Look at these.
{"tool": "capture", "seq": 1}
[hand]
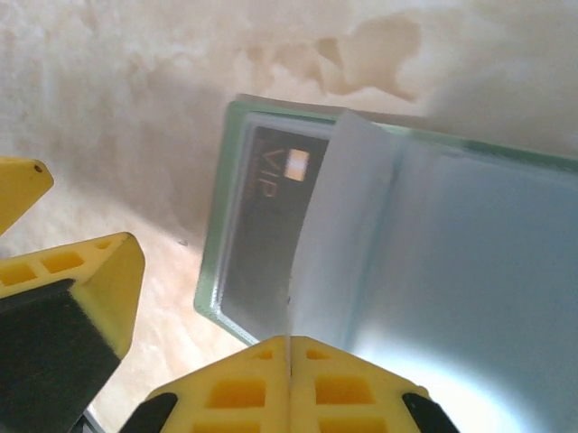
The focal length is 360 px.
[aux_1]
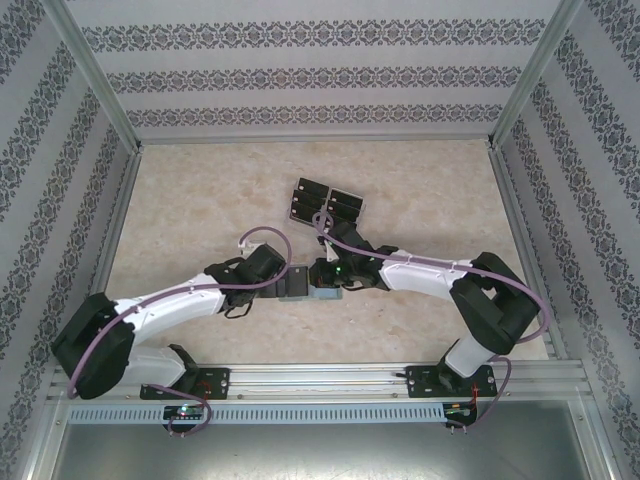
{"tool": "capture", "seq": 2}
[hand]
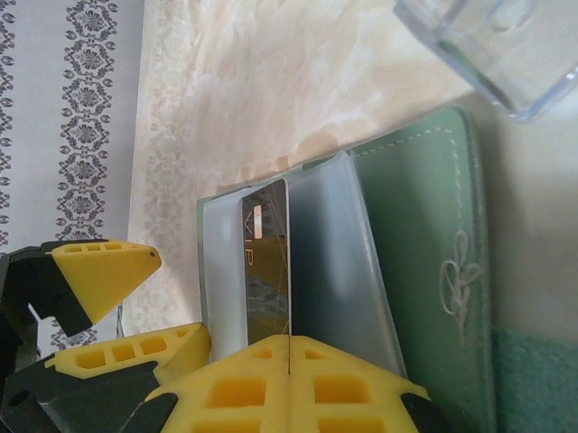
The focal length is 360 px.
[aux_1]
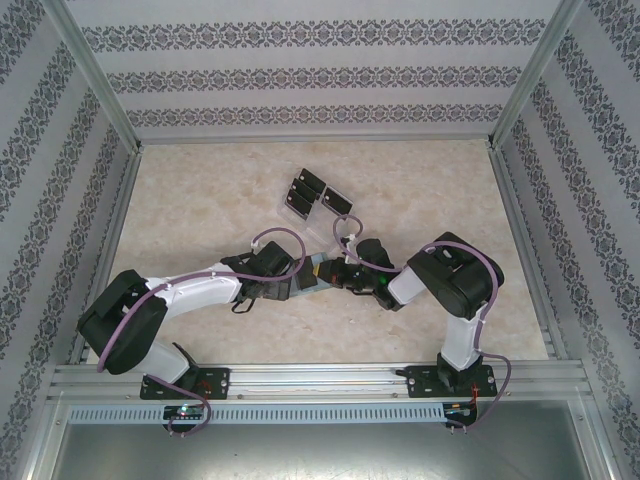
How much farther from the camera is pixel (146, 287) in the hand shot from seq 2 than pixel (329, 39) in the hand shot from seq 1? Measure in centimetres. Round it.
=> 26 centimetres
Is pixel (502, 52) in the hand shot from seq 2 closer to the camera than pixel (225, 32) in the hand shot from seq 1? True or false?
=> True
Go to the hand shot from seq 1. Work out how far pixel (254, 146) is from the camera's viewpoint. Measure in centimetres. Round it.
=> Approximately 16 centimetres
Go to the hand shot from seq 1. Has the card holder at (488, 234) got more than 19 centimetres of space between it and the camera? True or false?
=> False
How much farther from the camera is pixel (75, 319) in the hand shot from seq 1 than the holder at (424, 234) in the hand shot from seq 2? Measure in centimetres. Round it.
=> 2 centimetres
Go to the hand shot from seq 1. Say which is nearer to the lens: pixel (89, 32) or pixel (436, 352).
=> Pixel (436, 352)
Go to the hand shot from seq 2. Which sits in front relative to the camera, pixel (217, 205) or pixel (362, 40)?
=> Pixel (362, 40)
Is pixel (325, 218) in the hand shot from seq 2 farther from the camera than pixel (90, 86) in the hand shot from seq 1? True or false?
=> False
